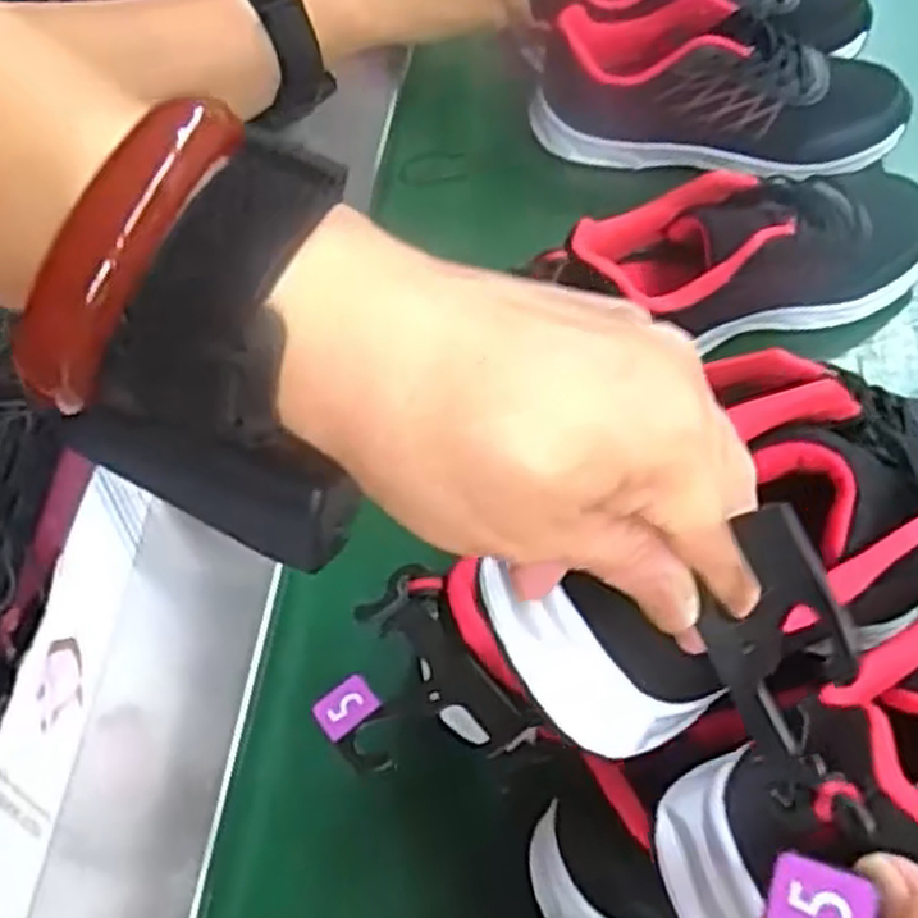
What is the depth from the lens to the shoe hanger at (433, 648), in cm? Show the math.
Opposite edges: (409, 567), (493, 755)
True size across the view ~ 8.3 cm
Apparent size = sqrt((493 - 409)**2 + (755 - 567)**2) = 206 px
Focal length ~ 1000 px
Depth = focal length * true size / apparent size = 1000 * 8.3 / 206 = 40.3 cm
